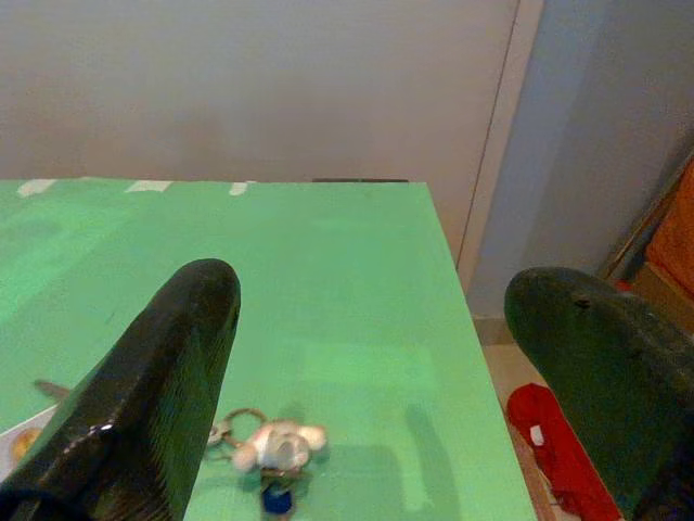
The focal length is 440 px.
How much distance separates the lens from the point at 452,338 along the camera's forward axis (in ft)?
1.05

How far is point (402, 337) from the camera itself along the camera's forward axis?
32.0 centimetres

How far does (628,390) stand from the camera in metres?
0.07

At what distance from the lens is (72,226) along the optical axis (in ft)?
1.47

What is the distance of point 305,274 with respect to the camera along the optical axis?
38.3 cm

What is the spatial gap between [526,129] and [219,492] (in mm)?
711

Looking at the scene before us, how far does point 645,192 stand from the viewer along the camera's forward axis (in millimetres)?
796

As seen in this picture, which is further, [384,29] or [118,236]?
[384,29]

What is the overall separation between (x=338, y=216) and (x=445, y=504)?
11.80 inches

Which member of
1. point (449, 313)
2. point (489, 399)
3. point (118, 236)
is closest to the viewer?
point (489, 399)

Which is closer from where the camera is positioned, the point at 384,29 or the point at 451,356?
the point at 451,356

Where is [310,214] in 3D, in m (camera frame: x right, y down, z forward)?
(-0.037, -0.042, 0.467)

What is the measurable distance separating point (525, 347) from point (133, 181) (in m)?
0.54

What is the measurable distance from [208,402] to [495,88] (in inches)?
28.74

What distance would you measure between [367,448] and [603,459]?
0.621 ft

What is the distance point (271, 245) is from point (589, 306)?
0.36 metres

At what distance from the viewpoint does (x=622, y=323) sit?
6.9 cm

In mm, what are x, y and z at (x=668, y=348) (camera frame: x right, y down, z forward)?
(47, 14, 63)

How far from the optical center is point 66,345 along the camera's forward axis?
309 millimetres

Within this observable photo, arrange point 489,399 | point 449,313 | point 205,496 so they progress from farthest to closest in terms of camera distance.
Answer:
point 449,313 → point 489,399 → point 205,496

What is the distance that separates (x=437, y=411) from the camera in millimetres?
267

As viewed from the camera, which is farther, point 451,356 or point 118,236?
point 118,236

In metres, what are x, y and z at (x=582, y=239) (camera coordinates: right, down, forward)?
(0.459, -0.028, 0.838)
